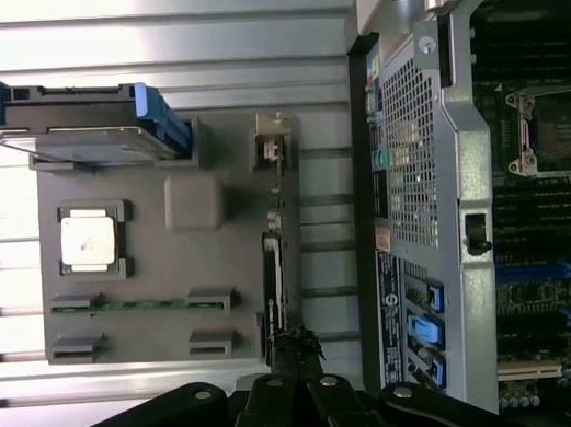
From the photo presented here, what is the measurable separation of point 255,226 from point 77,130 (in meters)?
0.18

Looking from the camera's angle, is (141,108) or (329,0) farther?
(329,0)

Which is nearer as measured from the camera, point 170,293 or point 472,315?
point 472,315

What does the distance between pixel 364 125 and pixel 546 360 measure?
0.817ft

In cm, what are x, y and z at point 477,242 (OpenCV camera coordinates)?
(9.1, 1.4, 20.6)

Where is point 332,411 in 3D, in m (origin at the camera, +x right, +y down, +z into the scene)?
(0.010, 0.043, 0.094)

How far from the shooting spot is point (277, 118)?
0.795 ft

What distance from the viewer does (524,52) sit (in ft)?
1.17

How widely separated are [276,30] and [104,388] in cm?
34.3

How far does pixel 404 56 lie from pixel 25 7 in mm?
317

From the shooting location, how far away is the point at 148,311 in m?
0.34

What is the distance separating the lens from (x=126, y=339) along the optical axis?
360 mm

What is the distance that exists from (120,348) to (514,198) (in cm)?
35.3

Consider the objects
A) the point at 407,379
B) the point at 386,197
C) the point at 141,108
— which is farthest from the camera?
the point at 407,379

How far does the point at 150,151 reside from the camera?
28.3cm

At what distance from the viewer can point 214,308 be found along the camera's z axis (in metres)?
0.34

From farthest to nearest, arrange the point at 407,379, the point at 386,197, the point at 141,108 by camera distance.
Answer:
1. the point at 407,379
2. the point at 386,197
3. the point at 141,108

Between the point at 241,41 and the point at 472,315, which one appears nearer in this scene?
the point at 472,315

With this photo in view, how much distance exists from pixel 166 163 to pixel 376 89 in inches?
6.67

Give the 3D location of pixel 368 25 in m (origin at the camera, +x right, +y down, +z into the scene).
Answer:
(0.058, -0.131, 0.301)

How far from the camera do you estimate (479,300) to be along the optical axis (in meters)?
0.21

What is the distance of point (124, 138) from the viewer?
231mm

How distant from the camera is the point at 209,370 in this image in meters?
0.37
